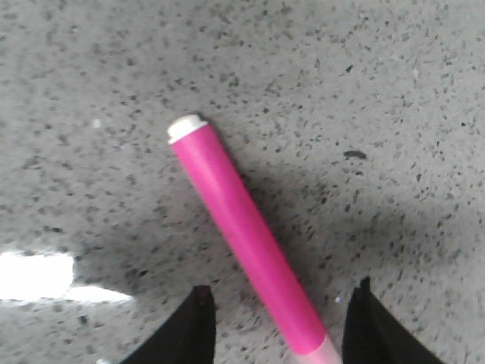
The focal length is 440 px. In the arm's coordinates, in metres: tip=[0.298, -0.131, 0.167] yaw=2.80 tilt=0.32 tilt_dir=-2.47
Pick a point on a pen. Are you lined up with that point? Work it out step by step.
Pen: pixel (239, 230)
Going straight down, the gripper lands at: (259, 274)
Error right in the picture ≈ -0.008 m
Error up in the picture ≈ 0.016 m
Picture right, in the arm's axes = (cos(yaw), sin(yaw)) = (cos(2.80), sin(2.80)) = (-0.942, 0.335)
Picture up, in the arm's axes = (-sin(yaw), cos(yaw)) = (-0.335, -0.942)
Move = error right × picture right + error up × picture up = -0.008 × (-0.942, 0.335) + 0.016 × (-0.335, -0.942) = (0.002, -0.018) m
Goal = tip + move = (0.298, -0.131) + (0.002, -0.018) = (0.300, -0.149) m
Length of the move = √(0.002² + (-0.018)²) = 0.018 m
Lined up (within 0.02 m)? 0.018 < 0.02, so yes
